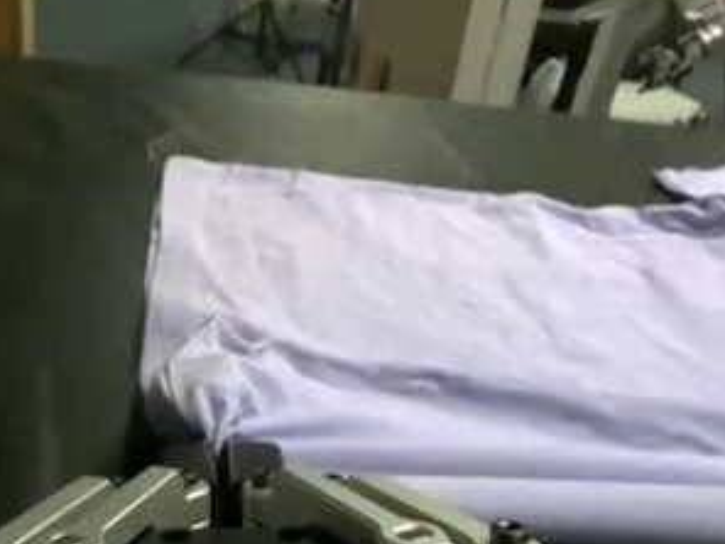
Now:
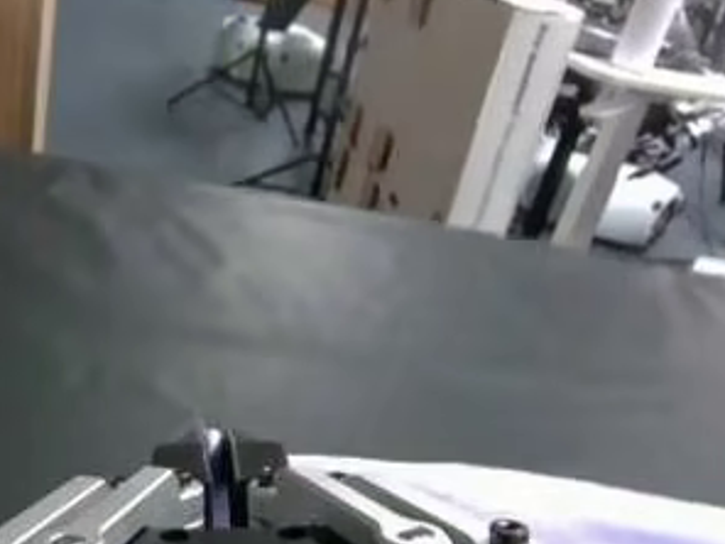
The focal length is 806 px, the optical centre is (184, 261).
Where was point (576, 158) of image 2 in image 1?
[591, 81]
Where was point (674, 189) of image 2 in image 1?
[695, 107]
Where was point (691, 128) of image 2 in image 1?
[701, 35]
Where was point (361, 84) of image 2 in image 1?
[361, 18]
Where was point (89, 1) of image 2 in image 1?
out of view
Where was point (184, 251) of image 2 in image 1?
[133, 120]
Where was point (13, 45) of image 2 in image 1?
out of view
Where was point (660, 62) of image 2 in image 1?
out of view
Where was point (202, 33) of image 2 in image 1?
out of view
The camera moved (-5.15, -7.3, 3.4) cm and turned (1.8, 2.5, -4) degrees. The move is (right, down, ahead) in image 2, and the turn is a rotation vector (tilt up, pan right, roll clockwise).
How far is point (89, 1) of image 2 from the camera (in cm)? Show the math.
In image 1: out of view, so can't triangulate
Estimated depth ≈ 504.7 cm
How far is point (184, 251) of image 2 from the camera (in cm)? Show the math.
In image 1: (133, 120)
Lens distortion: small
With the camera's turn undone = (133, 120) rotated by (-1.8, -2.5, 4) degrees = (107, 141)
Shift in y = 141 - 251 = -110 px
Pixels from centre = 141 - 261 = -120 px
Depth = (focal length * move down - pixels from centre * move ahead) / shift = (806 * (-7.3) - (-120) * 3.4) / (-110) = (-5883.8 - (-408)) / (-110) = -5475.8 / (-110) = 49.8 cm
